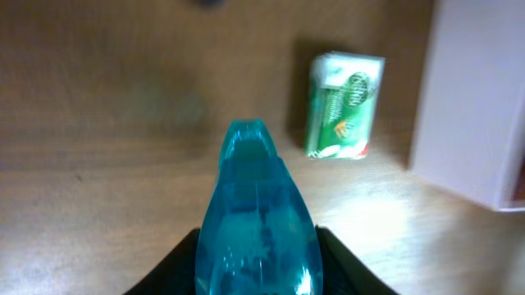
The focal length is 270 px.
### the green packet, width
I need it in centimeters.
5.6

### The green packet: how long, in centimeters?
8.9

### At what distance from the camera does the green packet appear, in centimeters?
22.0

